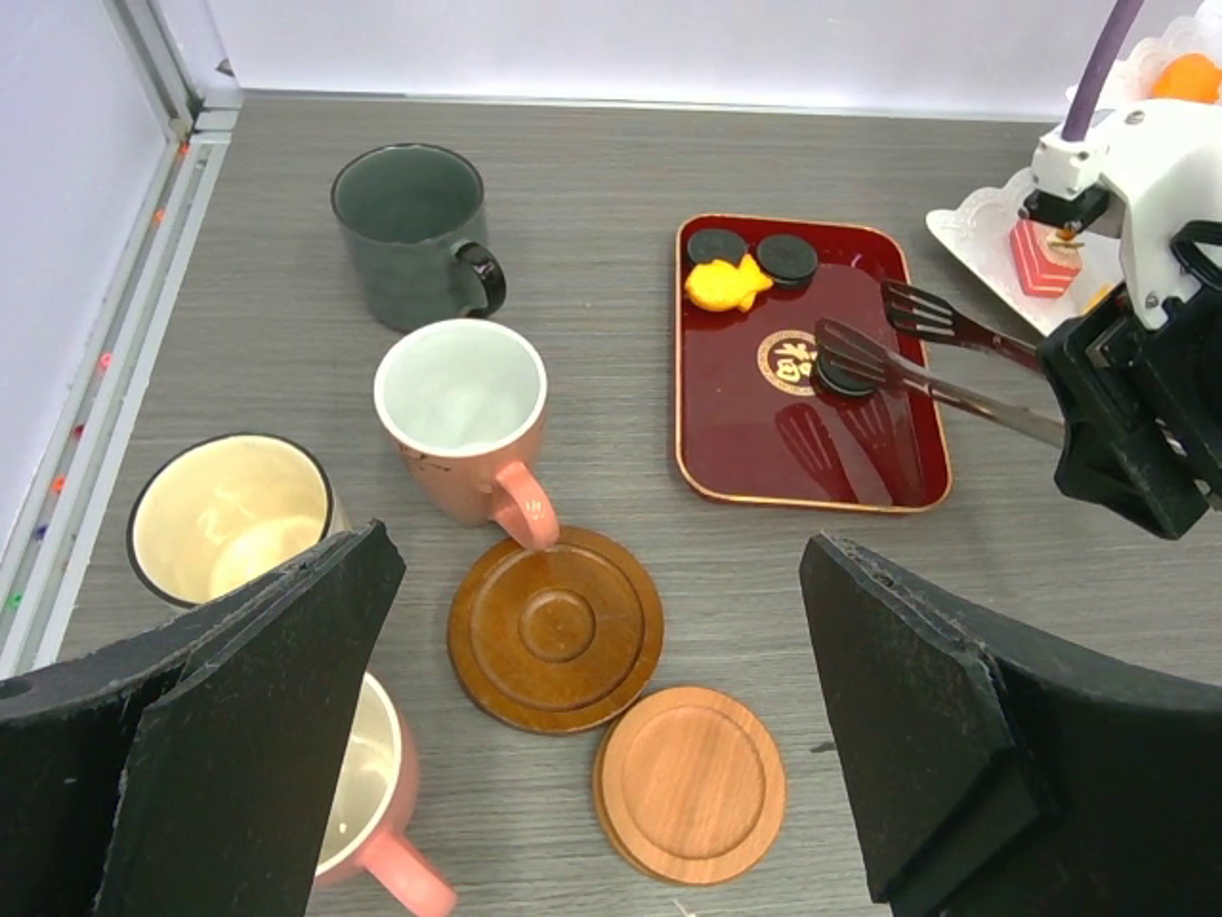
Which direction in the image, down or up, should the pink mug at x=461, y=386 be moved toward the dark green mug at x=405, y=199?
up
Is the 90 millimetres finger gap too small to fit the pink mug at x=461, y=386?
no
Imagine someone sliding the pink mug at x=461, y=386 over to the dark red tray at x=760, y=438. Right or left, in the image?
right
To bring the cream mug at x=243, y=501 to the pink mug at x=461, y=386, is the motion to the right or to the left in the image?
right
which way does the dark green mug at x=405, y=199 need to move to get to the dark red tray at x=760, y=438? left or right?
right
